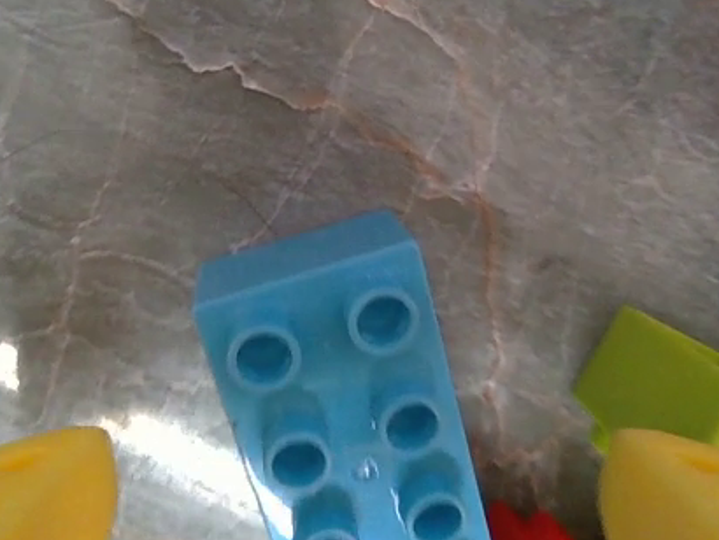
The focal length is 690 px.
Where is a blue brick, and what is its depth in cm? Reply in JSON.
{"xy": [314, 319], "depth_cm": 9.2}
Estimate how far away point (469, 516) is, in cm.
10.4
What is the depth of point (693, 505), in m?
0.07
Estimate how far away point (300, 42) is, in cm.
10.3
